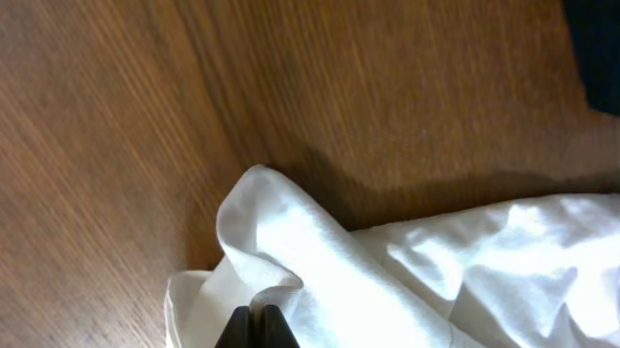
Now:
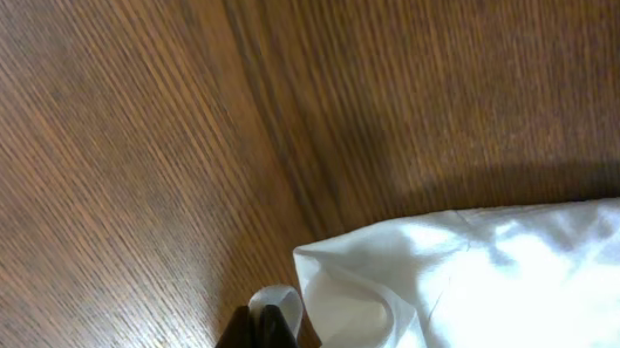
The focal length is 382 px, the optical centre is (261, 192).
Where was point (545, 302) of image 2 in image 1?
[460, 269]
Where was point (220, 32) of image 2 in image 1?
[183, 49]
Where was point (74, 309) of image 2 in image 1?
[57, 294]
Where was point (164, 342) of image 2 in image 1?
[140, 322]
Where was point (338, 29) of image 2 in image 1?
[279, 47]
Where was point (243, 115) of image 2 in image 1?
[204, 117]
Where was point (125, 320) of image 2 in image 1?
[104, 302]
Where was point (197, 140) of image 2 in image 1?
[165, 138]
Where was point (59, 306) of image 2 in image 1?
[43, 291]
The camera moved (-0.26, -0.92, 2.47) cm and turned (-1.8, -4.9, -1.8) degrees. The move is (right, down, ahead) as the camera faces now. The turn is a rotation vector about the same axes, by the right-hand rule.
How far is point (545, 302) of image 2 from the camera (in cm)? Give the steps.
Match in image 1: (460, 269)
Lens distortion: small
Corrected for the turn = (460, 269) rotated by (1.8, 4.9, 1.8) degrees = (500, 267)
Disparity in x = 500 − 545 = -45 px
Pixels from centre = 500 − 261 = 239 px
Depth = (focal length × move right − pixels from centre × move ahead) / disparity = (382 × (-0.26) − 239 × 2.47) / (-45) = (-99.32 − 590.33) / (-45) = -689.65 / (-45) = 15.3 cm
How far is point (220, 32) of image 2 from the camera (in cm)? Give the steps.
Match in image 1: (183, 49)
Lens distortion: small
Corrected for the turn = (183, 49) rotated by (1.8, 4.9, 1.8) degrees = (220, 35)
Disparity in y = 35 − 32 = 3 px, too small to triangulate
Depth by eye ≈ 11.2 cm
